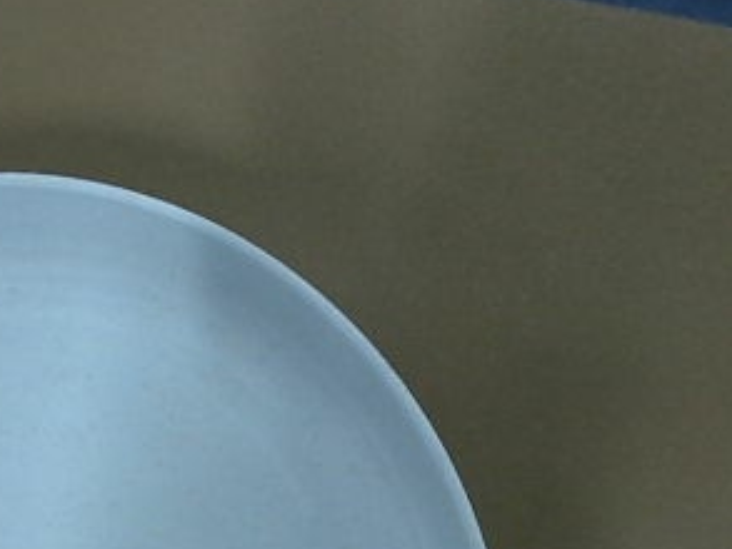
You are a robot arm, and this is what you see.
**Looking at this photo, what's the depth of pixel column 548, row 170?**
~10.5 inches.

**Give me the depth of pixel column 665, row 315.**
~10.4 inches.

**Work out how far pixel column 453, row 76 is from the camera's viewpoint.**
~10.6 inches.

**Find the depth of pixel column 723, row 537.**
~10.3 inches.

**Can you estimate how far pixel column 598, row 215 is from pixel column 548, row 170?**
~0.6 inches.

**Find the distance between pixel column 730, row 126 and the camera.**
~10.3 inches.

